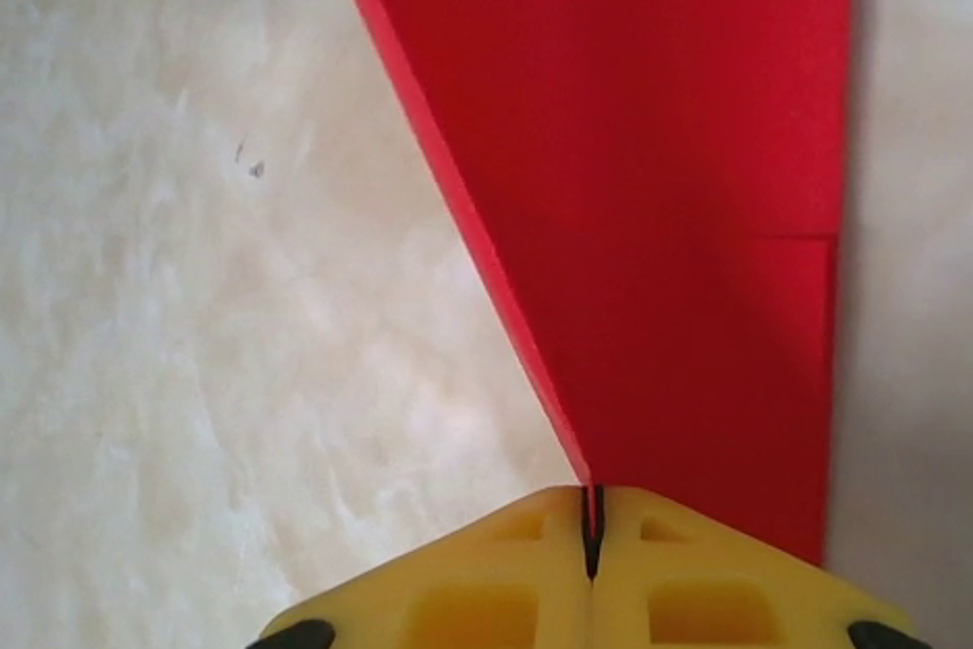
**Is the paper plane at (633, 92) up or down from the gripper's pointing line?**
Up

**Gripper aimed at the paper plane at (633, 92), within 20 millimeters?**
Nope

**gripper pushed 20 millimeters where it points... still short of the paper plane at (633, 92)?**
Yep

